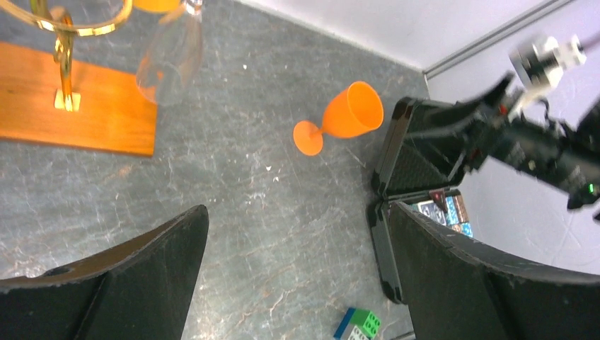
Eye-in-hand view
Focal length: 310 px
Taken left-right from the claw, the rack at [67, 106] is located 30.1 cm to the left.
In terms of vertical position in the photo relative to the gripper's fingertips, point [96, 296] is further down.
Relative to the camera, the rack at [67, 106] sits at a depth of 38.8 cm.
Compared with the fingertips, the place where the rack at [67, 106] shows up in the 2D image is higher.
